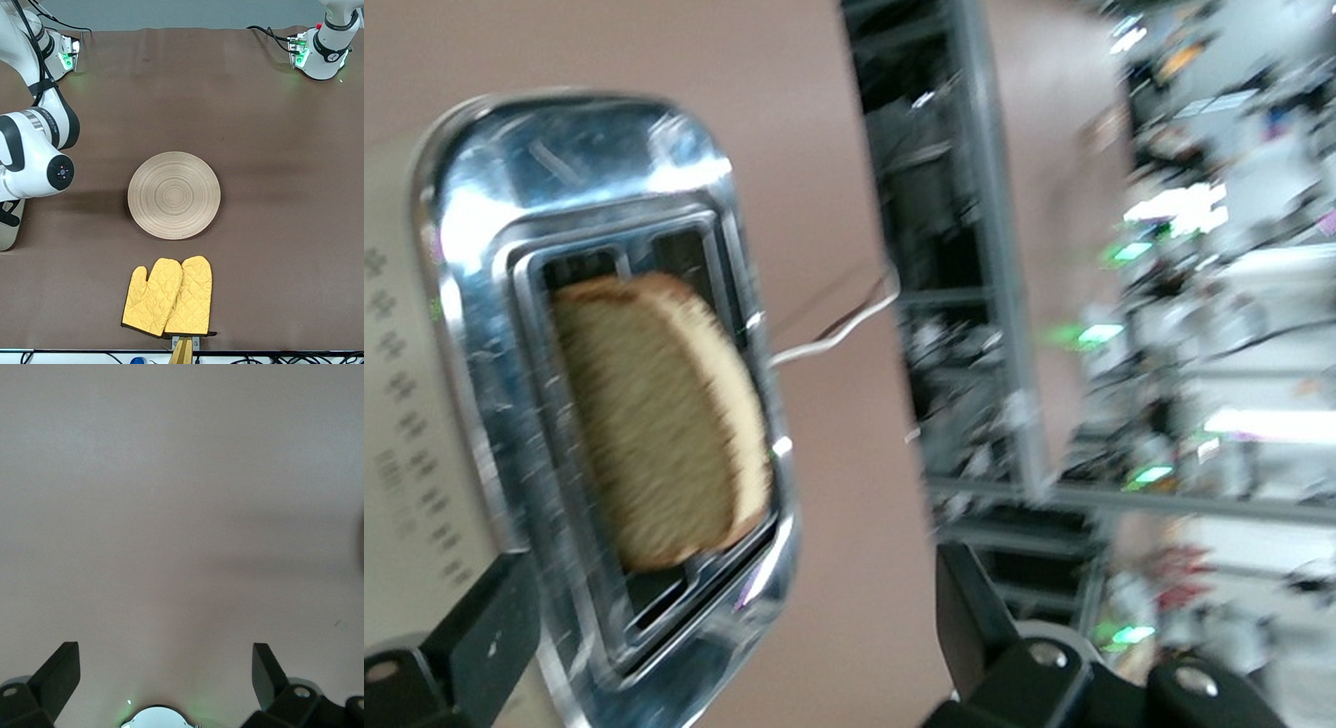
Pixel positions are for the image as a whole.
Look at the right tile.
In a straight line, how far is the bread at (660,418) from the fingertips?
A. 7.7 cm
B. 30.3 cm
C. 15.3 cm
A.

